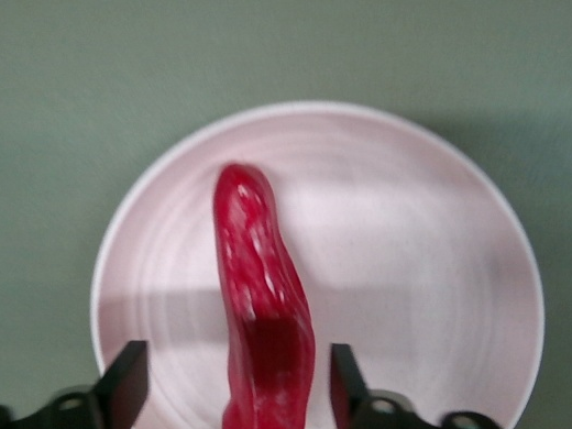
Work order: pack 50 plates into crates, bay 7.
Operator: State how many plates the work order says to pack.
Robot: 50 plates
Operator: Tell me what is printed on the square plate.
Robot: The plate is round, not square, and no print is visible on it.
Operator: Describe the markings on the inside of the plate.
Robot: It has faint concentric rings on its surface.
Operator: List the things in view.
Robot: A red chili pepper, a pale pink plate, black gripper fingers, a greenish surface
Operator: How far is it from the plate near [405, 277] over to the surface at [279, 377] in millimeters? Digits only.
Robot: 75
